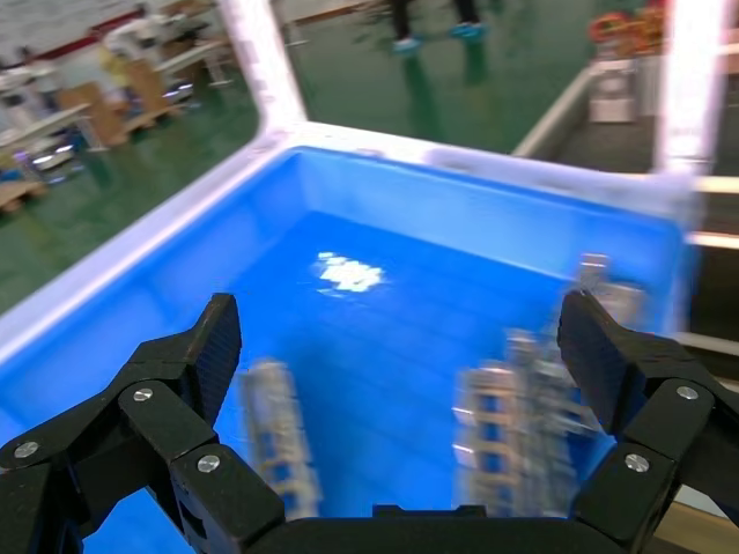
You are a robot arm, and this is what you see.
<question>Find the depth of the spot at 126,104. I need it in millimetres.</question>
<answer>4752 millimetres</answer>
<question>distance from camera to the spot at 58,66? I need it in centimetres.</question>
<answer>460 centimetres</answer>
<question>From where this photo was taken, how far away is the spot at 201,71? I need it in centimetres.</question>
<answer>518 centimetres</answer>
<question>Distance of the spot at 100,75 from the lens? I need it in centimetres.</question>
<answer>477 centimetres</answer>
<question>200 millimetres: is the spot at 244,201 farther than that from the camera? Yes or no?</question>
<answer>Yes</answer>
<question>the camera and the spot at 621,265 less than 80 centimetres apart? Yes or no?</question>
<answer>Yes</answer>
